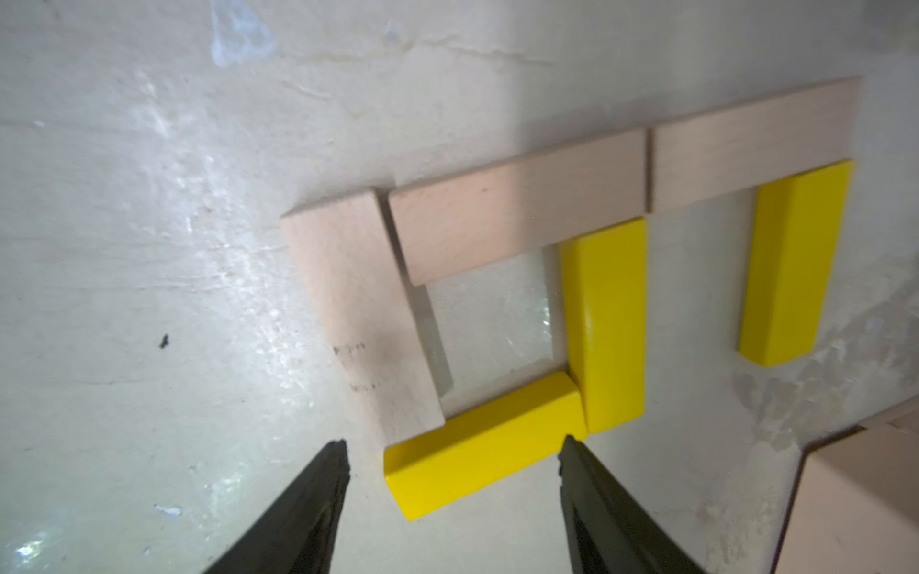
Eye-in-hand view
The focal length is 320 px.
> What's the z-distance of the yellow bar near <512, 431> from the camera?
The depth is 5.6 in.
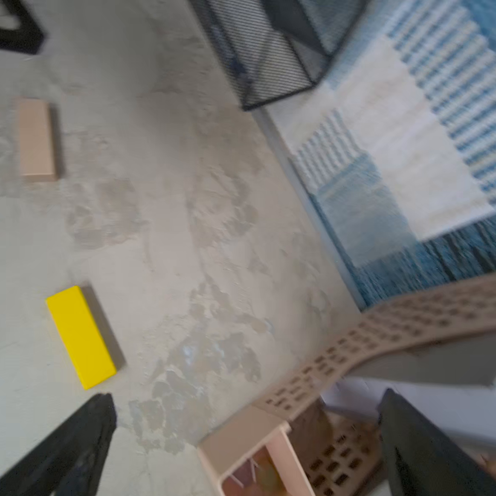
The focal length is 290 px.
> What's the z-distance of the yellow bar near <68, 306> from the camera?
The depth is 11.0 in.
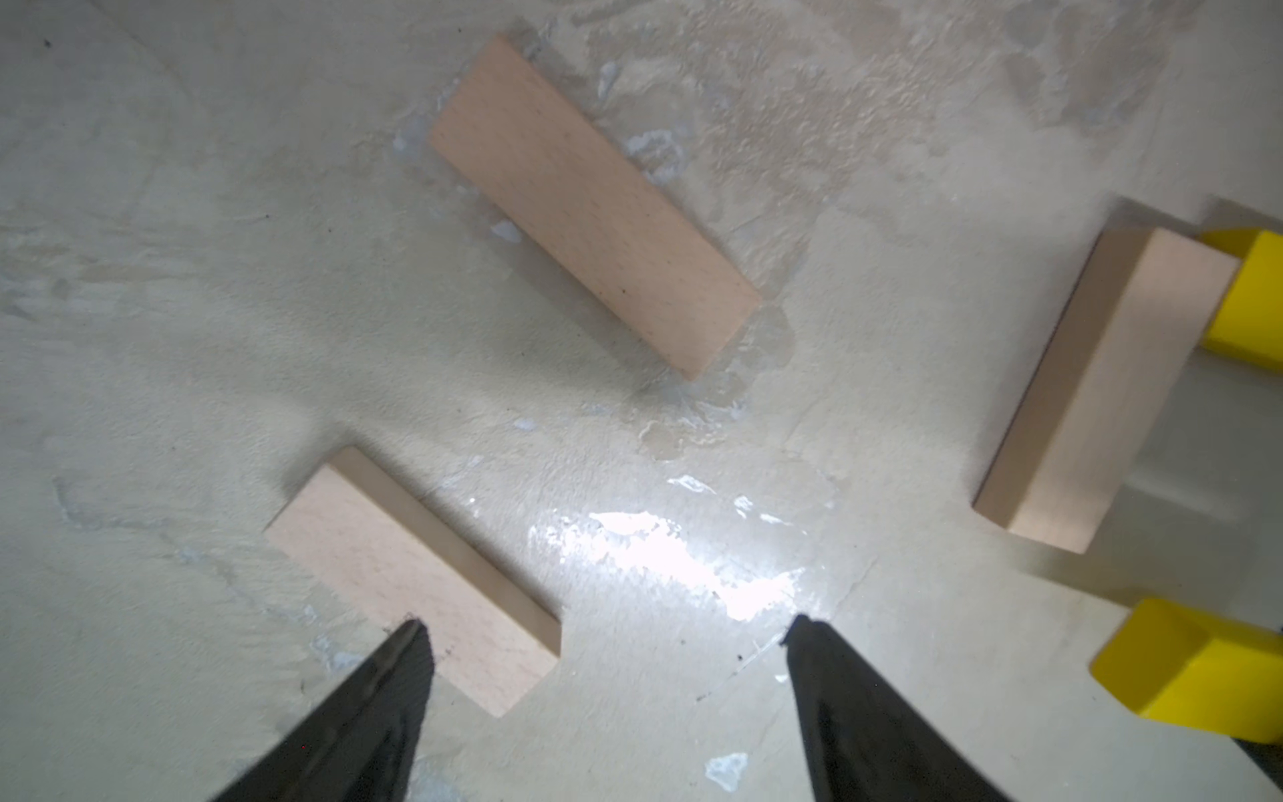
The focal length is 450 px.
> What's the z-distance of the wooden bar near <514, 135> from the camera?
The depth is 4.3 in.
